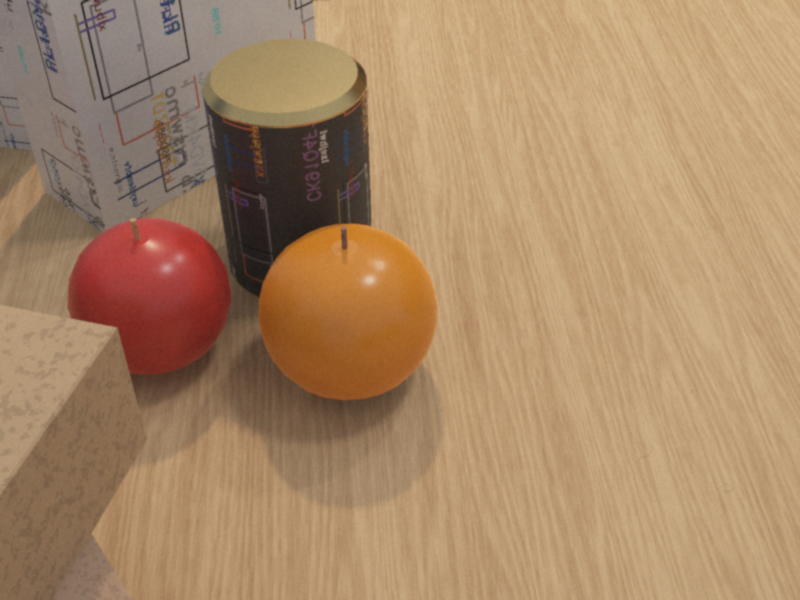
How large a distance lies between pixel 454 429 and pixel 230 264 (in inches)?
5.84

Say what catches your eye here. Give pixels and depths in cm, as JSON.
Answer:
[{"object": "can", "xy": [286, 148], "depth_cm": 44.2}]

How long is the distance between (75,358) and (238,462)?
5.16 inches

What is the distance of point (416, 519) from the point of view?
0.412 metres

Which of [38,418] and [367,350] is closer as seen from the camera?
[38,418]

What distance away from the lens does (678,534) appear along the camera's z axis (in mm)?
405

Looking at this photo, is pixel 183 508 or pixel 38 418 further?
pixel 183 508

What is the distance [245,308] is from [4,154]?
8.28 inches

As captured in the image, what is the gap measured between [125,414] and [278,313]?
95 mm

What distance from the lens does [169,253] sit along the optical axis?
17.25 inches

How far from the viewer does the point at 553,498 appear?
1.373 ft

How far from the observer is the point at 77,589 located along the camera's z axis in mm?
322

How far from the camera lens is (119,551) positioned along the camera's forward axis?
0.402 meters

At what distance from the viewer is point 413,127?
24.72 inches

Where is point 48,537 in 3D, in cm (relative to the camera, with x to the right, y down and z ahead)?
(-10.6, 7.2, 30.9)

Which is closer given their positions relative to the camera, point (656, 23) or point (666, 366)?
point (666, 366)

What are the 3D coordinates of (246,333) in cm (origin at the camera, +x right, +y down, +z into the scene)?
(-7.4, 1.6, 49.3)

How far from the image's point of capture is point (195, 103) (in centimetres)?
55.4
